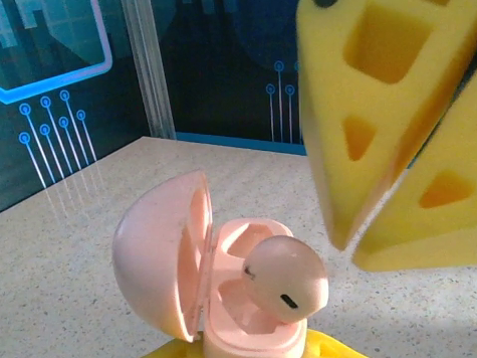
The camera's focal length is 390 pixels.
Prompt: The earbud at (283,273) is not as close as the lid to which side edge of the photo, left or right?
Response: left

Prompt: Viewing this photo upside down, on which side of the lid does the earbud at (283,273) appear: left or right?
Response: left

